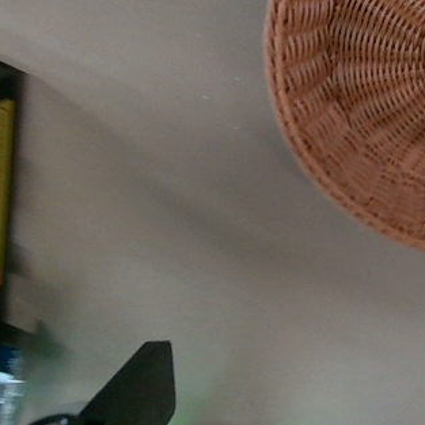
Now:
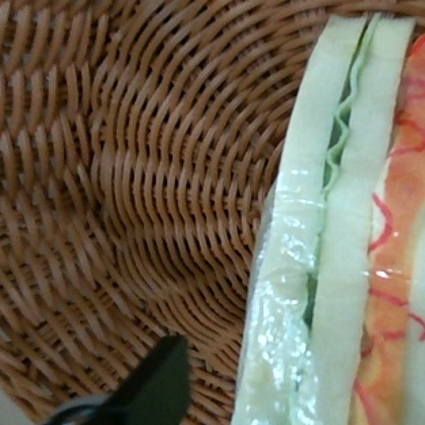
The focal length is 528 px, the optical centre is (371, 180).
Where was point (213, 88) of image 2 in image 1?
[389, 18]
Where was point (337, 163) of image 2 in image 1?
out of view
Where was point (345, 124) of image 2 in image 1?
out of view
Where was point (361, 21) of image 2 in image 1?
out of view
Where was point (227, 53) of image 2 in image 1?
out of view
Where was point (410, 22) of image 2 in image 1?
out of view
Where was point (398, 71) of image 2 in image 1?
out of view
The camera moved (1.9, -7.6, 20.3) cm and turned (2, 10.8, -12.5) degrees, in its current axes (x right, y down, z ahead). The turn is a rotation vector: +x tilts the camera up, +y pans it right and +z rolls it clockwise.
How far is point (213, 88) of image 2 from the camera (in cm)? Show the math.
In image 1: (389, 18)
Lens distortion: small
With the camera's turn undone = (389, 18) rotated by (-2, -10.8, 12.5) degrees = (323, 34)
Shift in x = 323 − 213 = 110 px
Pixels from centre = 323 − 371 = -48 px
Depth = (focal length × move right − pixels from centre × move ahead) / shift = (528 × 1.9 − (-48) × 20.3) / 110 = (1003.2 − (-974.4)) / 110 = 1977.6 / 110 = 18.0 cm
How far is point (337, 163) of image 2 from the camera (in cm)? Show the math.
In image 1: out of view, so can't triangulate
Estimated depth ≈ 13.4 cm
